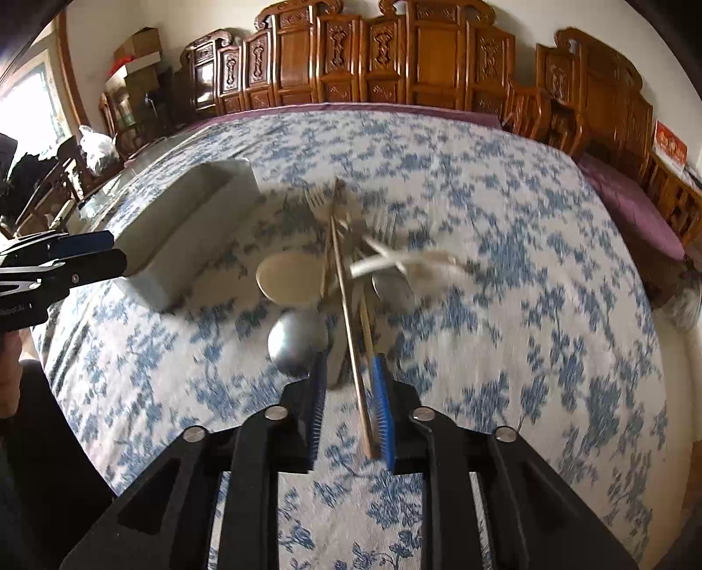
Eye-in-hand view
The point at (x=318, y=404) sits 87 mm from the camera.
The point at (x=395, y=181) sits 326 mm from the camera.
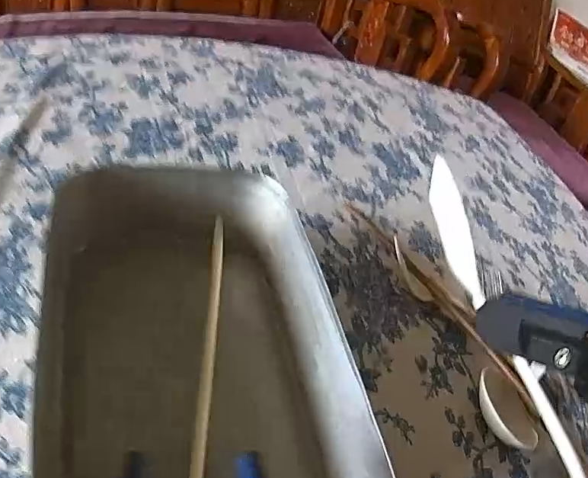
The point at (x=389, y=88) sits 644 mm from the camera.
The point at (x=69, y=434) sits 170 mm from the camera.
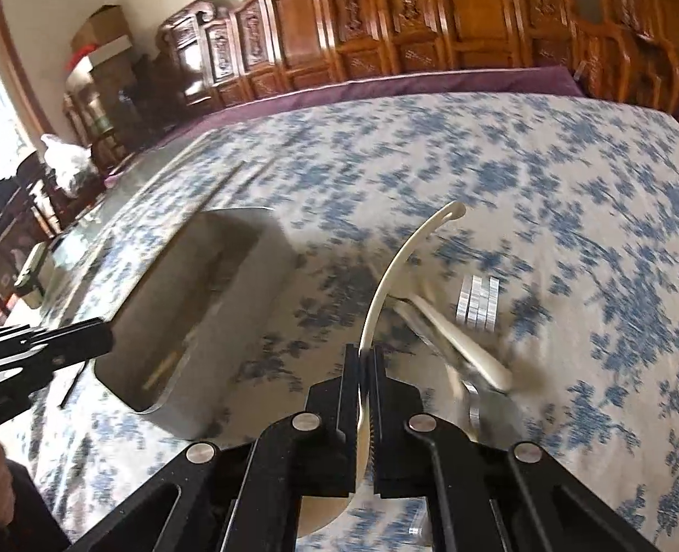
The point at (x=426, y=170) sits 367 mm from the camera.
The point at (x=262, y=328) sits 277 mm from the camera.
